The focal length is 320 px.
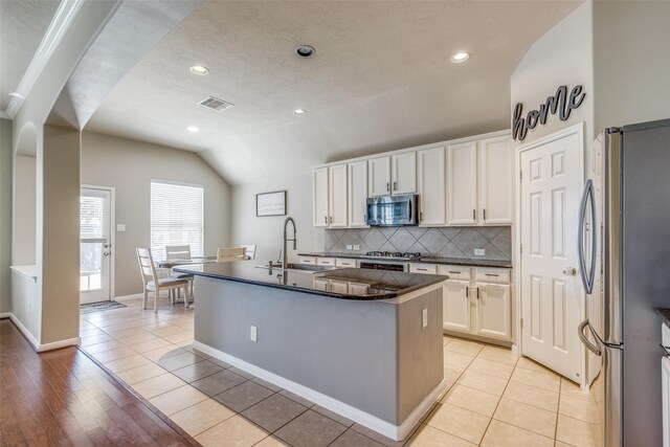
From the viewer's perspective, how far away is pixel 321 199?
5.38 m

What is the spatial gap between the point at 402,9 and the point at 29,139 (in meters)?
4.84

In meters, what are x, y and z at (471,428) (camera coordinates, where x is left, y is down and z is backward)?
(-0.87, 1.31, -2.05)

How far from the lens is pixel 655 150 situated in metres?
1.42

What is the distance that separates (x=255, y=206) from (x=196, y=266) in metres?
3.76

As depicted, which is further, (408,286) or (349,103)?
(349,103)

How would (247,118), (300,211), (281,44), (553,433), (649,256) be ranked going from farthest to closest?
(300,211)
(247,118)
(281,44)
(553,433)
(649,256)

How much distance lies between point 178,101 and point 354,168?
2.55 metres

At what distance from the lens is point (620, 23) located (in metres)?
2.28

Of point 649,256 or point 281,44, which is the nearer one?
point 649,256

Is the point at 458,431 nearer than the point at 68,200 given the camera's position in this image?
Yes

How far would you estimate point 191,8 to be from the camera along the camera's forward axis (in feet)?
5.82

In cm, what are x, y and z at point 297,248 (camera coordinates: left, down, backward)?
(73, 49, -630)

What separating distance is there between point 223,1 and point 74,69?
4.11ft

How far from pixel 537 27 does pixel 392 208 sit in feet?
8.05

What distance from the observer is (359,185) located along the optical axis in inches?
192

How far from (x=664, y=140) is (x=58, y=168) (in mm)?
4924

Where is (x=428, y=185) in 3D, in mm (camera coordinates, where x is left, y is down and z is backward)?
(-1211, -487, -4152)

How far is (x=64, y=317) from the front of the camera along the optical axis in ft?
11.6

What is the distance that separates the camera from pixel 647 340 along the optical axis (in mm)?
1413

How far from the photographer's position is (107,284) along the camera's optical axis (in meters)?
5.63

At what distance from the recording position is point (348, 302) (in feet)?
7.06

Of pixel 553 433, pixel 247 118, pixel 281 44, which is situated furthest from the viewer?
pixel 247 118
